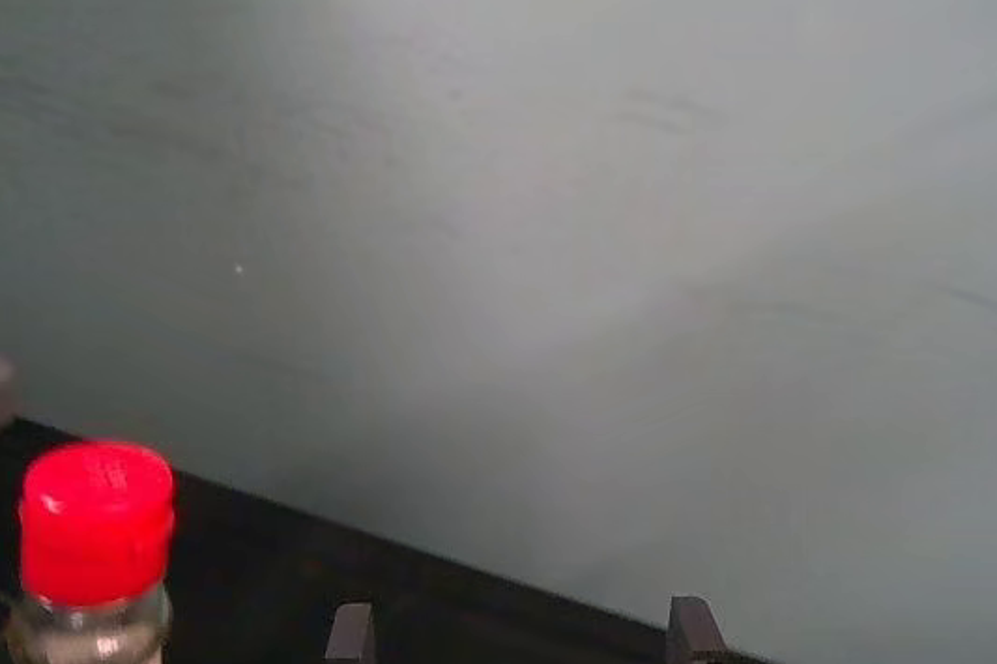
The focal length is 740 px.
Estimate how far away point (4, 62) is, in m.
0.713
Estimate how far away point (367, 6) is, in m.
0.632
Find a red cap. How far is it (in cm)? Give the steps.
Location: (94, 509)
Endpoints: (97, 442), (97, 605)
Span in pixels = 605 - 442 = 163 px
Real span ~ 3.6 cm
Distance = focal length * real span / span in pixels = 740 * 3.6 / 163 = 16.3 cm
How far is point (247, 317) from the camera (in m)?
0.741
